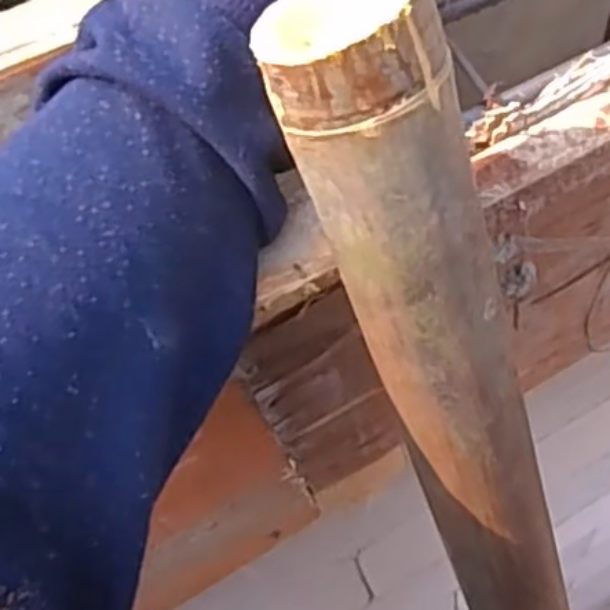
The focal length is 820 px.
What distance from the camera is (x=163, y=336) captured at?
259 mm

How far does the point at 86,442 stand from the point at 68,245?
56 millimetres

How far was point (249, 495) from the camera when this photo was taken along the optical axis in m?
0.49

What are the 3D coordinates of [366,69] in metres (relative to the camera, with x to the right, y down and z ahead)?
(0.017, -0.062, 0.218)

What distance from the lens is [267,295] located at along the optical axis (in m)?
0.31

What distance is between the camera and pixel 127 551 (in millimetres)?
266

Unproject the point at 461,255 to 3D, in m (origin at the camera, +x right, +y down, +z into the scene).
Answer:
(0.052, -0.016, 0.263)

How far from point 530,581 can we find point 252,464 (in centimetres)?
16.4

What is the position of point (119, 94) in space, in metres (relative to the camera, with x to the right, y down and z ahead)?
(-0.054, -0.064, 0.264)

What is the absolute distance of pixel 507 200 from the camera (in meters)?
0.31

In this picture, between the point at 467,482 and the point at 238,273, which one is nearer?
the point at 238,273

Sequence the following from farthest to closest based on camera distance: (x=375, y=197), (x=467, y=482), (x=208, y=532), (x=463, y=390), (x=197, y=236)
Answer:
(x=208, y=532)
(x=467, y=482)
(x=463, y=390)
(x=197, y=236)
(x=375, y=197)

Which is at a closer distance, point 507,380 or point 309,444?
point 507,380

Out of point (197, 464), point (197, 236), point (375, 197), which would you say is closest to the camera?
point (375, 197)

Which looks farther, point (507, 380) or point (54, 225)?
point (507, 380)

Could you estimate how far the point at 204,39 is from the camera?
0.27 metres

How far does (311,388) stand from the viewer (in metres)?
0.43

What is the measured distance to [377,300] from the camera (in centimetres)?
27.4

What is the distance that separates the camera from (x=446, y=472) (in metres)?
0.33

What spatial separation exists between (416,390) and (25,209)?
14.1 centimetres

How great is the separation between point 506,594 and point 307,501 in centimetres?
17.6

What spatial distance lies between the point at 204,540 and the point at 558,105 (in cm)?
32.6
